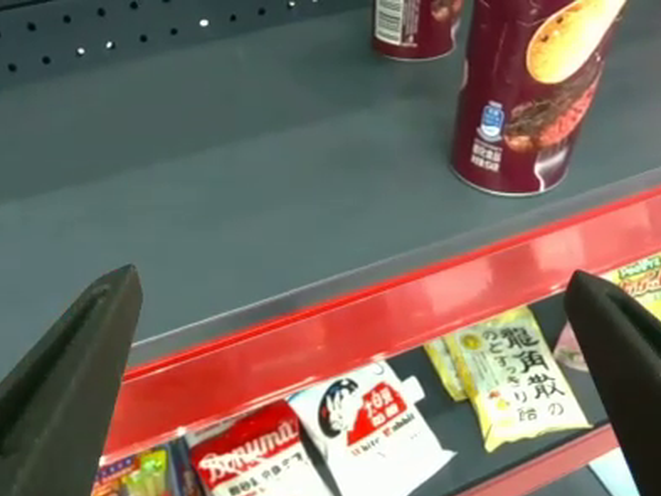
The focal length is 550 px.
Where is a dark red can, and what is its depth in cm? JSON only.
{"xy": [528, 101], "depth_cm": 25.8}
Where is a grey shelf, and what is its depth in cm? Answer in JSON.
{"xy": [199, 219], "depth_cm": 30.3}
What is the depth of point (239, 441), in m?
0.61
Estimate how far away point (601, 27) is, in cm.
23.1
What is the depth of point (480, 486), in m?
0.63
